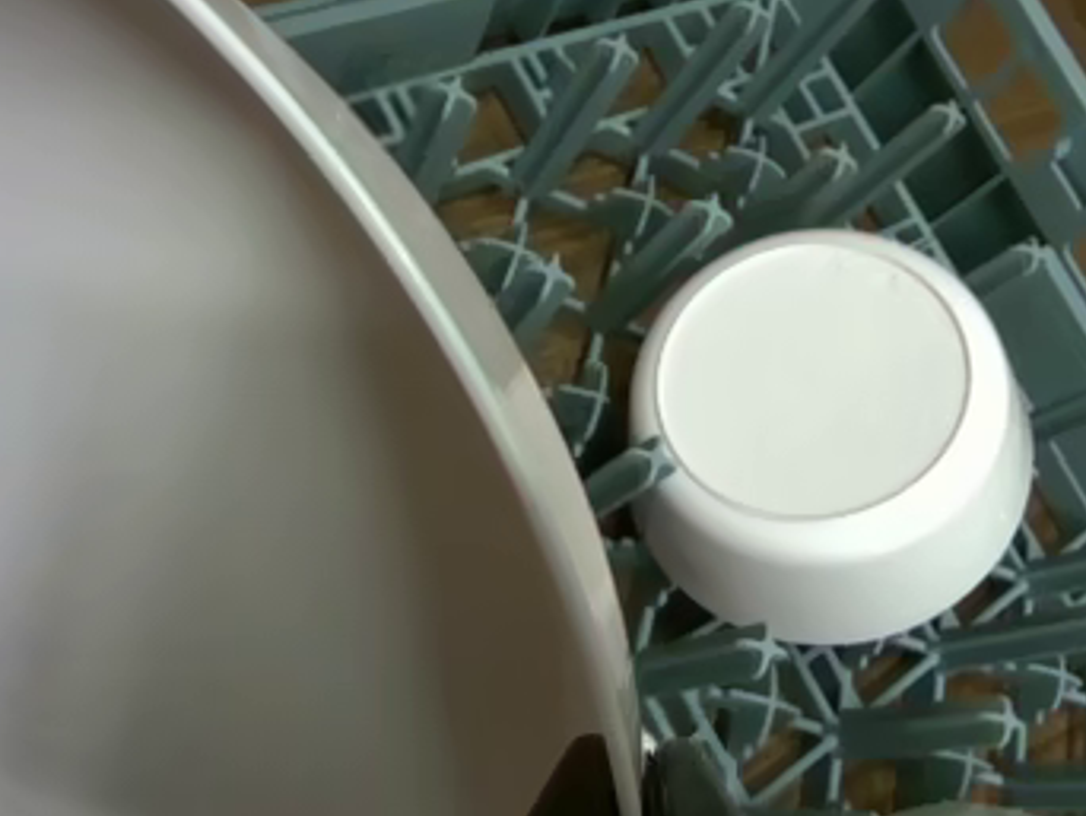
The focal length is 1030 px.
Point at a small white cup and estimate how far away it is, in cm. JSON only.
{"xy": [827, 401], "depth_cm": 26.4}
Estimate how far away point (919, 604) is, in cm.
26.6
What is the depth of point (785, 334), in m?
0.27
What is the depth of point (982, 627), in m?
0.34
